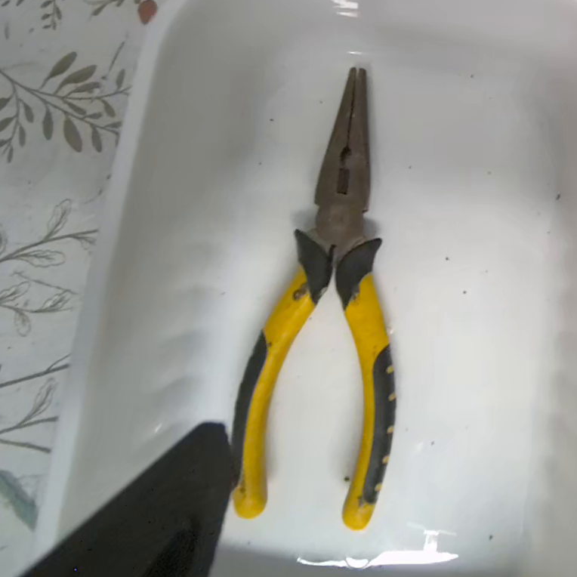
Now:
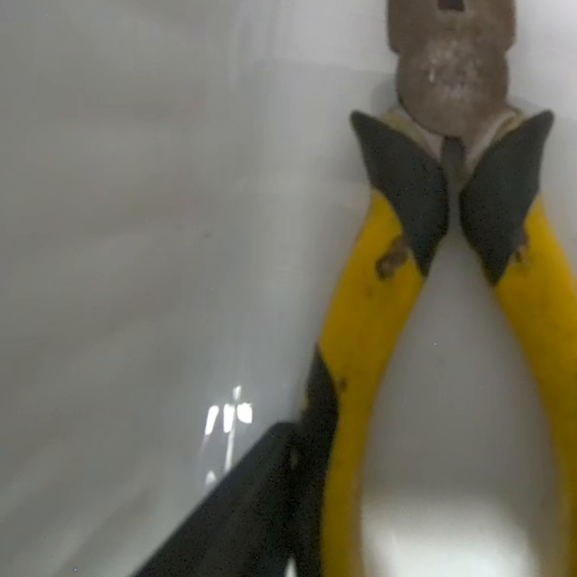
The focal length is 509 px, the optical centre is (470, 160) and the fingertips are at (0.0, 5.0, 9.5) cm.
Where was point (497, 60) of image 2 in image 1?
[359, 216]
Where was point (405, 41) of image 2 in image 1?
[316, 203]
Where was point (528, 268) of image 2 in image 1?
[358, 303]
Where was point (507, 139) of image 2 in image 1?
[357, 247]
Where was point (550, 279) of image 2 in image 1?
[368, 309]
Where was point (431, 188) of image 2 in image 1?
[323, 265]
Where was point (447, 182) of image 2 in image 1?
[330, 263]
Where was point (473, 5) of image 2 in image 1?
[351, 192]
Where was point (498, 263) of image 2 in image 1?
[347, 300]
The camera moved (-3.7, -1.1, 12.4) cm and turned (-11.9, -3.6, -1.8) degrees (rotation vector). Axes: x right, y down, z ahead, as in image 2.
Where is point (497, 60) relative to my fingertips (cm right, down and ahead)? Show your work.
Match in image 1: (359, 216)
Lens distortion: small
Corrected for the turn = (359, 216) rotated by (11.9, 3.6, 1.8) degrees = (392, 107)
Parallax in x = 392 - 497 = -105 px
Pixels from centre = 392 - 470 = -78 px
Depth = (focal length * move right - pixels from centre * move ahead) / parallax = (509 * (-3.7) - (-78) * 12.4) / (-105) = (-1883.3 - (-967.2)) / (-105) = -916.1 / (-105) = 8.7 cm
Right of the camera = (x - centre x) * depth / focal length = (497 - 470) * 8.7 / 509 = 0.5 cm
Down from the camera = (y - centre y) * depth / focal length = (60 - 160) * 8.7 / 509 = -1.7 cm
Offset = (right, down, depth) - fingertips = (0.5, -1.7, 8.7) - (0.0, 5.0, 9.5) = (0.5, -6.7, -0.8) cm
Between the fingers? no
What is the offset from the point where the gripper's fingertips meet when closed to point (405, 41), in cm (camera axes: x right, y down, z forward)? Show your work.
Match in image 1: (316, 203)
Lens distortion: small, but non-square pixels can throw off triangulation
Depth ~ 8.4 cm
Right of the camera ~ -1.1 cm
Down from the camera ~ -1.8 cm
Offset = (right, down, depth) - fingertips = (-1.1, -1.8, 8.4) - (0.0, 5.0, 9.5) = (-1.1, -6.8, -1.1) cm
Between the fingers? no
